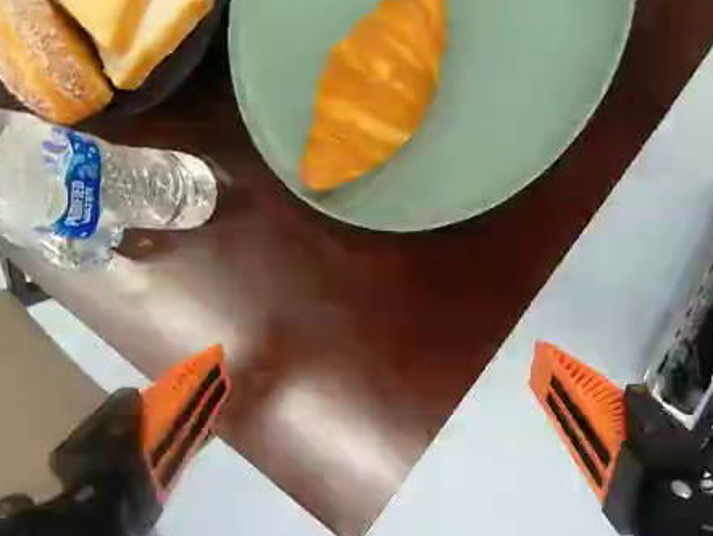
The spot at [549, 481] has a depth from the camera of 95.3 cm.
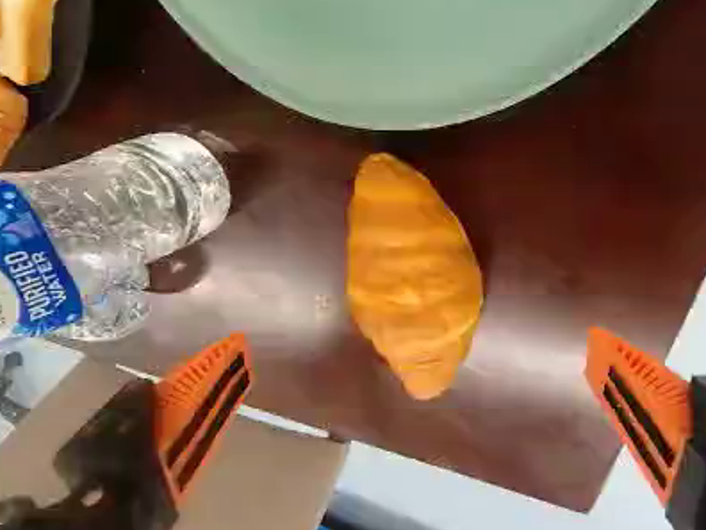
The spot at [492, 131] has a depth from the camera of 18.1 cm.
